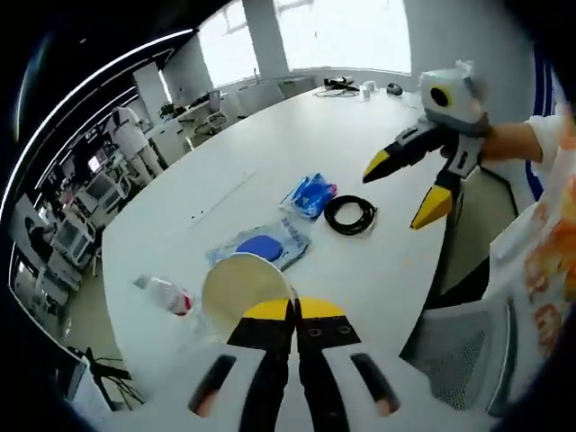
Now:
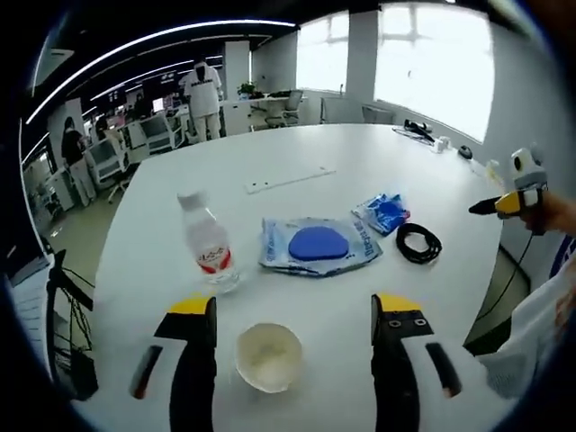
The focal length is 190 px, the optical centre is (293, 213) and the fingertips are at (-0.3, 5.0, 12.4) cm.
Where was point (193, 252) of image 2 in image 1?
[164, 308]
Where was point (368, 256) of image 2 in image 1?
[300, 247]
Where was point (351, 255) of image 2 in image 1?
[285, 252]
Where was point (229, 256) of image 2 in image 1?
[186, 298]
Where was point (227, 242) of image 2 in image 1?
[179, 291]
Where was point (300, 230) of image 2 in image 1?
[237, 248]
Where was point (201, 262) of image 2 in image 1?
[172, 311]
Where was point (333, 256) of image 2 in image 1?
[269, 261]
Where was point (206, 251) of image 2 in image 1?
[170, 303]
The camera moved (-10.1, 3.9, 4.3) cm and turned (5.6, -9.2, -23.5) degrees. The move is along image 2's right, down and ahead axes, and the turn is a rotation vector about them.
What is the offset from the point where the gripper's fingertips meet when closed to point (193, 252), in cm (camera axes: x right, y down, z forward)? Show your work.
In image 1: (164, 308)
Lens distortion: too large to triangulate
Depth by eye ≈ 20.0 cm
Right of the camera ≈ -11.8 cm
Down from the camera ≈ 4.6 cm
Offset = (right, down, depth) − fingertips = (-11.8, 4.6, 20.0) − (-0.3, 5.0, 12.4) = (-11.5, -0.4, 7.6) cm
Between the fingers? no
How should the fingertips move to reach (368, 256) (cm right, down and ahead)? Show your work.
In image 1: (300, 247)
Lens distortion: too large to triangulate
Depth by eye ≈ 31.8 cm
Right of the camera ≈ 13.5 cm
Down from the camera ≈ 7.6 cm
Offset = (right, down, depth) − fingertips = (13.5, 7.6, 31.8) − (-0.3, 5.0, 12.4) = (13.8, 2.6, 19.4) cm
Between the fingers? no
